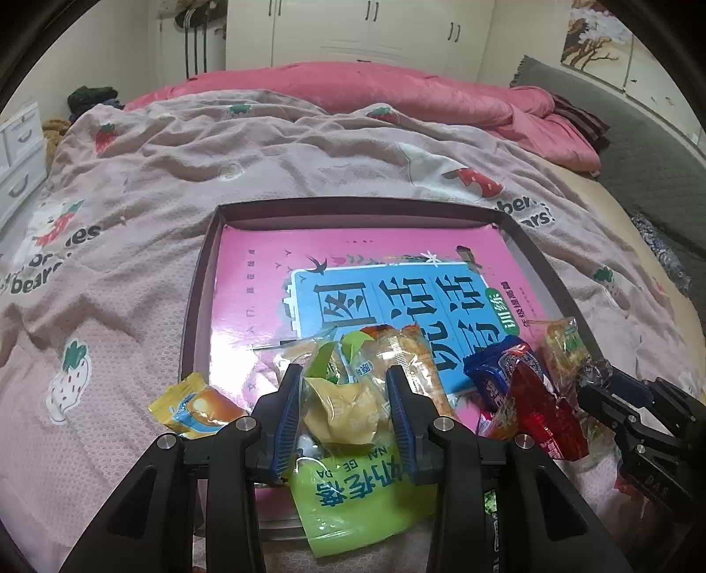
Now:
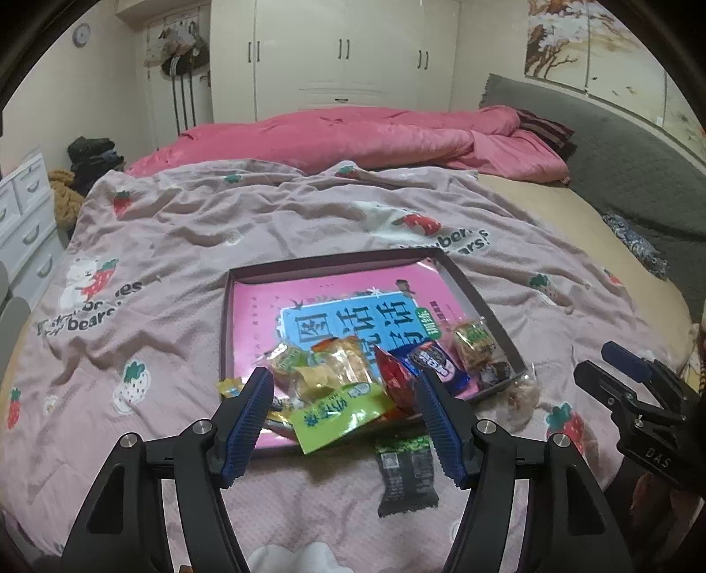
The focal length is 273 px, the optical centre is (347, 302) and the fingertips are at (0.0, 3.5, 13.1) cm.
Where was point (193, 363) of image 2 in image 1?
[148, 350]
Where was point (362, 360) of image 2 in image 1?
[437, 375]
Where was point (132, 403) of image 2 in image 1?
[64, 409]
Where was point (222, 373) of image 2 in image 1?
[187, 373]
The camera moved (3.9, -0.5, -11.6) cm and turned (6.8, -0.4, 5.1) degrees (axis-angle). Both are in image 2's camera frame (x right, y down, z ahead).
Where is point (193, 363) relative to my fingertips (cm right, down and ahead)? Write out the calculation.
Same point in image 1: (148, 350)
Lens distortion: too large to triangulate
Depth by eye ≈ 25.8 cm
Right of the camera ≈ -16.8 cm
Down from the camera ≈ 6.7 cm
Offset = (right, down, depth) − fingertips = (-16.8, 6.7, 25.8) − (0.0, 3.5, 13.1) = (-16.8, 3.2, 12.7) cm
If I closed now, would that point be between the fingertips? no
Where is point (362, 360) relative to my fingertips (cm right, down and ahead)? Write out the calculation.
Same point in image 1: (437, 375)
Lens distortion: small
Corrected for the turn = (437, 375) rotated by (-6.8, 0.4, -5.1) degrees = (450, 402)
Shift in x = 450 − 362 = 88 px
Pixels from centre = 450 − 347 = 103 px
Depth = (focal length × move right − pixels from centre × move ahead) ÷ shift = (273 × 3.9 − 103 × (-11.6)) ÷ 88 = (1064.7 − (-1194.8)) ÷ 88 = 2259.5 ÷ 88 = 25.7 cm
Right of the camera ≈ 1.4 cm
Down from the camera ≈ 5.6 cm
Offset = (right, down, depth) − fingertips = (1.4, 5.6, 25.7) − (0.0, 3.5, 13.1) = (1.4, 2.1, 12.6) cm
If I closed now, would that point be between the fingertips? no
